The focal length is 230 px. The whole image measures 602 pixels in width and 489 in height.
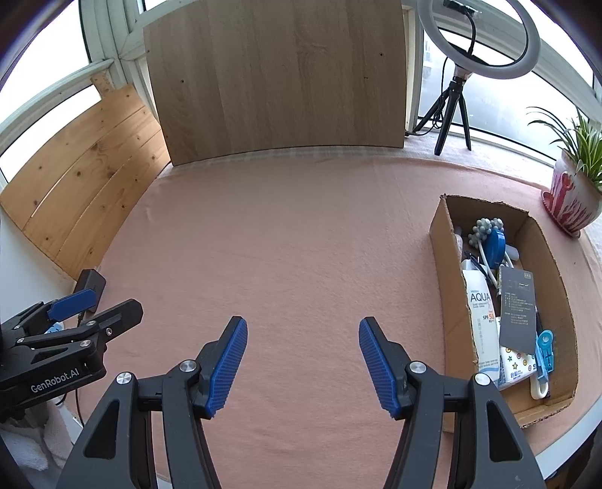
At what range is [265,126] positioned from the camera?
423mm

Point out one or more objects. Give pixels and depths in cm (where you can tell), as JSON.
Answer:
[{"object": "pink-covered counter", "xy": [301, 233], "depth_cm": 30.4}, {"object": "tripod", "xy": [453, 96], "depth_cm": 31.9}, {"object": "light blue clip", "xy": [544, 351]}, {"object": "potted plant", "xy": [575, 188]}, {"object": "cardboard box", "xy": [447, 263], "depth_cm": 21.1}, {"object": "white tube printed AQUA", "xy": [481, 319], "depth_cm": 16.1}]

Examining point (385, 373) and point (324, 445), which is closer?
point (385, 373)

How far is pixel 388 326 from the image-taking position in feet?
0.72

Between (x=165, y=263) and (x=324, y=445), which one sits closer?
(x=324, y=445)

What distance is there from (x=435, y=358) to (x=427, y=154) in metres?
0.42

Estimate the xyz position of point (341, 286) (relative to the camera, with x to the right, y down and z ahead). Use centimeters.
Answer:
(4.4, 2.8, 25.3)

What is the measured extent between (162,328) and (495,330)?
366mm

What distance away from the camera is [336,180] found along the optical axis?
1.197 feet

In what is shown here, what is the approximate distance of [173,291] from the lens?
0.892 ft

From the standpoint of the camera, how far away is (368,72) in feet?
1.05

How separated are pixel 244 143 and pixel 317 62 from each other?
237 mm

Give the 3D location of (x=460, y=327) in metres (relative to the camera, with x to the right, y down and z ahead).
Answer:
(0.140, 0.058, 0.164)

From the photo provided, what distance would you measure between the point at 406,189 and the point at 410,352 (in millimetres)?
256

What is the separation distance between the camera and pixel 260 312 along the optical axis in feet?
0.81

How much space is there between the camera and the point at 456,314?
0.585 feet

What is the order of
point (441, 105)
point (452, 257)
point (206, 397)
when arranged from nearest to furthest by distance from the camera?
point (206, 397) → point (452, 257) → point (441, 105)

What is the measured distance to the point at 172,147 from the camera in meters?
0.46
